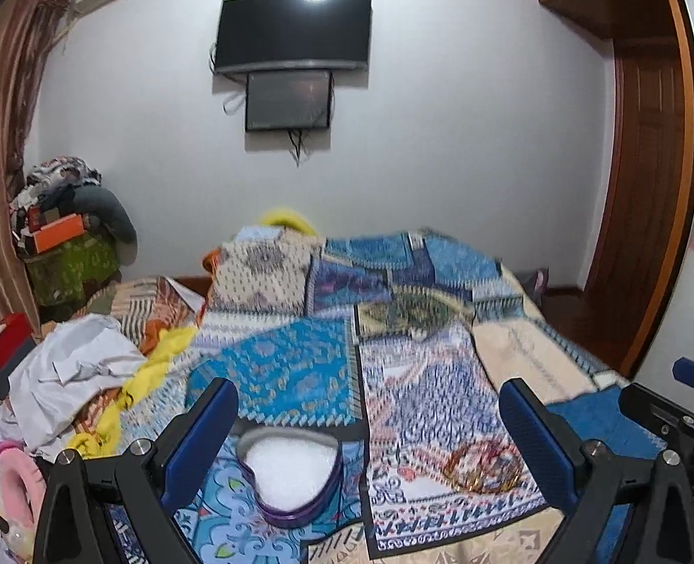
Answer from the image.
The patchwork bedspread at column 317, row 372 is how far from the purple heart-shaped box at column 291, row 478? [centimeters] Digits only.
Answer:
16.6
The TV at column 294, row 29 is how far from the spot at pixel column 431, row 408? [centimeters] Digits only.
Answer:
156.3
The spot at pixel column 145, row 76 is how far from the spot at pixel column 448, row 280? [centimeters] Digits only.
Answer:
174.6
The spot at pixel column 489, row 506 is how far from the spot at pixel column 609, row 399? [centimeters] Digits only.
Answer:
25.4
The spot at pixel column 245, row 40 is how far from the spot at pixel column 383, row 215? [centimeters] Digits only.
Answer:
115.1
